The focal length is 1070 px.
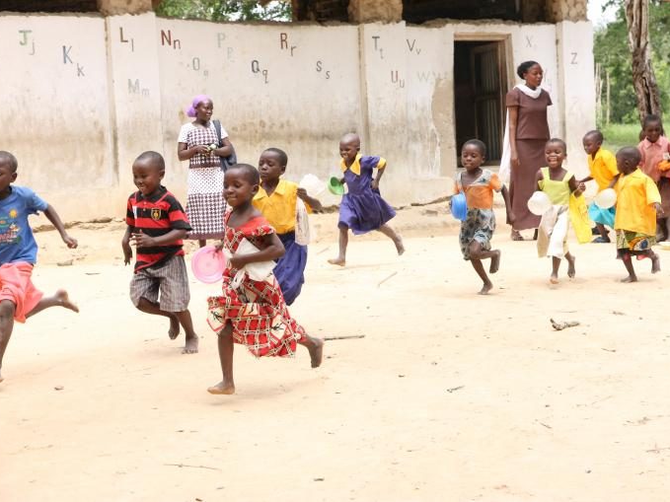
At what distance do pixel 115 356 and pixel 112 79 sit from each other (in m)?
5.62

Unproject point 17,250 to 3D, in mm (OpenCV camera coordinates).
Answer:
(-1559, -5, 5267)

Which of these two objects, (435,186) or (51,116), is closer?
(51,116)

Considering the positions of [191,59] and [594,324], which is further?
[191,59]

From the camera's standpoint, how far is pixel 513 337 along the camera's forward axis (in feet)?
18.7

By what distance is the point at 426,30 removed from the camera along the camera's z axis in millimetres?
12614

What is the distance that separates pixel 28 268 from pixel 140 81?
5820 mm

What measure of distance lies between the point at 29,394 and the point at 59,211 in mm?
5889

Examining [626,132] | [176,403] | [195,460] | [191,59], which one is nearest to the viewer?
[195,460]

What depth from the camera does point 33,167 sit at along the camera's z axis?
1044cm

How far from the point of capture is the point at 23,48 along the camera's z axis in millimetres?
10274

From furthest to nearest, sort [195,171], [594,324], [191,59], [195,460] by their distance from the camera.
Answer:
[191,59]
[195,171]
[594,324]
[195,460]

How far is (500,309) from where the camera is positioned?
21.7ft

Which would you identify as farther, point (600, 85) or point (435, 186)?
point (600, 85)

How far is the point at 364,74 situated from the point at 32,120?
3.79 meters

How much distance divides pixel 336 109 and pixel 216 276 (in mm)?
7070

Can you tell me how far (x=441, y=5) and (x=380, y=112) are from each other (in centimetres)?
411

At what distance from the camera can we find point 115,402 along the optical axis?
4.60 m

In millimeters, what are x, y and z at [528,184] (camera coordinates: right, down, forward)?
(1941, -663, 10714)

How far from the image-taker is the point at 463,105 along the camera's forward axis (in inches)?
644

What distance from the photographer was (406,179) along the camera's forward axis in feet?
41.1

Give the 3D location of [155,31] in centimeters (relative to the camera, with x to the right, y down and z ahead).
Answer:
(-182, -224, 1089)

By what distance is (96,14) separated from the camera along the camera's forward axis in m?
10.7
